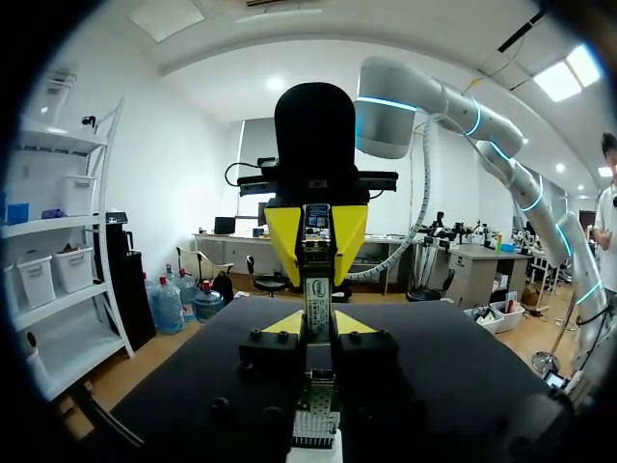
Prompt: From the camera's point of view, which is nearer: the surface at column 157, row 159 or the module at pixel column 315, row 289?
Options: the surface at column 157, row 159 | the module at pixel column 315, row 289
Response: the module at pixel column 315, row 289

Prompt: From the camera's point of view, which is nearer: the surface at column 302, row 75 or the surface at column 421, row 263?
Options: the surface at column 302, row 75 | the surface at column 421, row 263
Response: the surface at column 302, row 75

Prompt: From the camera's point of view, which is nearer: the surface at column 228, row 94 or the surface at column 401, row 267?
Options: the surface at column 228, row 94 | the surface at column 401, row 267
Response: the surface at column 228, row 94

Prompt: Q: distance between the surface at column 359, row 268 and the module at pixel column 315, row 289?
Options: 512 centimeters | 258 centimeters | 1019 centimeters | 130 centimeters
Response: 258 centimeters

Prompt: What's the range from the camera to the surface at column 201, row 127?
Options: 216 centimeters | 447 centimeters | 104 centimeters | 926 centimeters
Response: 216 centimeters

Prompt: How far does the camera sit from the surface at column 359, row 268?
Options: 455 centimeters | 1407 centimeters | 800 centimeters | 259 centimeters
Response: 259 centimeters

Prompt: Can you estimate how far the surface at column 157, row 159 is from the surface at column 201, row 127?
Options: 94 centimeters | 23 centimeters | 46 centimeters | 190 centimeters
Response: 94 centimeters

